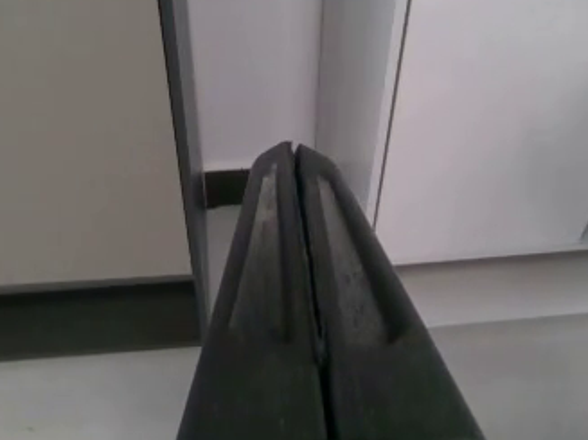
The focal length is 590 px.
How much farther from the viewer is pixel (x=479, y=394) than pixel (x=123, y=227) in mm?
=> 124
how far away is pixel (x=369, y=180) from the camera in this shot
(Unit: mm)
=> 491
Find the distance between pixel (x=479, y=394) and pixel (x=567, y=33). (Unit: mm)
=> 357
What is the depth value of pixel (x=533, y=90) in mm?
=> 453
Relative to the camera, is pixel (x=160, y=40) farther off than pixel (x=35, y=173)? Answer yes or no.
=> no
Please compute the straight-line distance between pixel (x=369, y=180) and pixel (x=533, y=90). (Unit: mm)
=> 140
